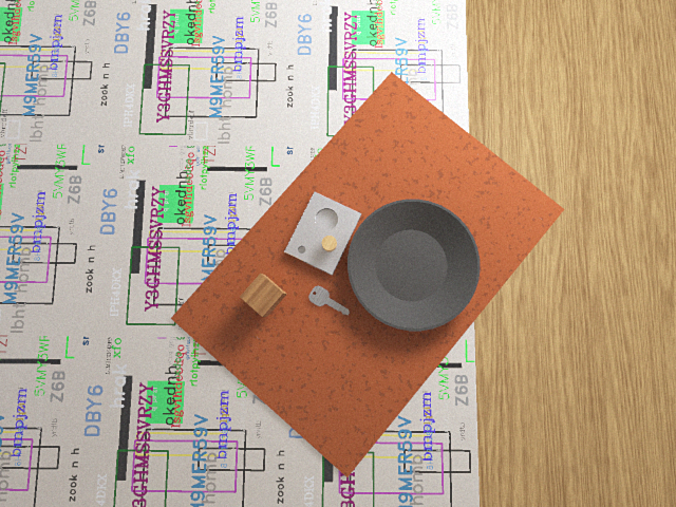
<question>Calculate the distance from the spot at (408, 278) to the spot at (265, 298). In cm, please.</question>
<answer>16.8</answer>
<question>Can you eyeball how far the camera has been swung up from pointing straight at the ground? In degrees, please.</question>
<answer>7</answer>
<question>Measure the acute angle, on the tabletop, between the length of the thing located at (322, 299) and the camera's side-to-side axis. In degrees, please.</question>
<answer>31</answer>
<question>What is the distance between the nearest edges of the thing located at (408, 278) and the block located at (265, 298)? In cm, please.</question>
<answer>7.5</answer>
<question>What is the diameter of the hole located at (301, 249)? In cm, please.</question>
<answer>0.9</answer>
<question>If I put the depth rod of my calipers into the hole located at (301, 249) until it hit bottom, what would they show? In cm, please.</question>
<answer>0.7</answer>
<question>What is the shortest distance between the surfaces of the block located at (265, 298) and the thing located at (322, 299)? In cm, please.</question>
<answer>2.6</answer>
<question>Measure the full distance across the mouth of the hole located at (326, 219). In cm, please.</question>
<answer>2.7</answer>
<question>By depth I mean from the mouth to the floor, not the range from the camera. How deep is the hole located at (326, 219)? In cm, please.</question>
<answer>0.7</answer>
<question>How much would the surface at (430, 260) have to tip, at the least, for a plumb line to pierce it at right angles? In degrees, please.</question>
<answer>0</answer>
